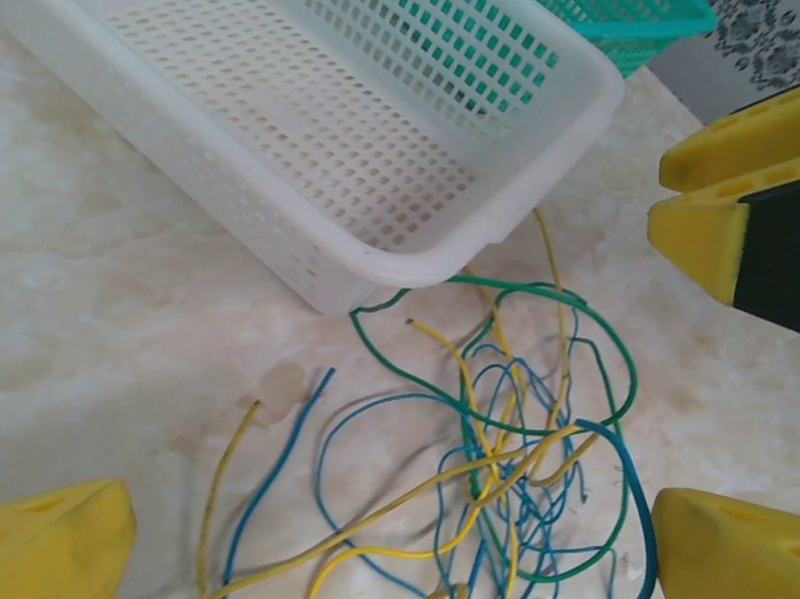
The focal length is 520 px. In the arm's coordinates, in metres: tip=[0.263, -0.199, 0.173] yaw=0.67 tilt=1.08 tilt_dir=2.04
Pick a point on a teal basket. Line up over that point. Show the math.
Teal basket: pixel (631, 32)
Going straight down, the gripper lands at: (257, 594)
Gap right in the image ≈ 0.200 m
Gap up in the image ≈ 0.367 m
Image right, in the arm's axes = (cos(yaw), sin(yaw)) = (cos(0.67), sin(0.67)) = (0.784, 0.621)
Image up, in the arm's axes = (-sin(yaw), cos(yaw)) = (-0.621, 0.784)
Move = gap right × image right + gap up × image up = 0.200 × (0.784, 0.621) + 0.367 × (-0.621, 0.784) = (-0.071, 0.412) m
Goal = tip + move = (0.263, -0.199) + (-0.071, 0.412) = (0.192, 0.213) m
Length of the move = √((-0.071)² + 0.412²) = 0.418 m
Lined up before moving (within 0.02 m)? 0.418 ≥ 0.02, so no
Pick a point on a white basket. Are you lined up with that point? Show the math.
White basket: pixel (365, 139)
Going straight down, the gripper lands at: (257, 594)
Gap right in the image ≈ 0.030 m
Gap up in the image ≈ 0.290 m
Image right, in the arm's axes = (cos(yaw), sin(yaw)) = (cos(0.67), sin(0.67)) = (0.784, 0.621)
Image up, in the arm's axes = (-sin(yaw), cos(yaw)) = (-0.621, 0.784)
Move = gap right × image right + gap up × image up = 0.030 × (0.784, 0.621) + 0.290 × (-0.621, 0.784) = (-0.157, 0.246) m
Goal = tip + move = (0.263, -0.199) + (-0.157, 0.246) = (0.106, 0.047) m
Length of the move = √((-0.157)² + 0.246²) = 0.292 m
Lined up (within 0.02 m)? 0.292 ≥ 0.02, so no
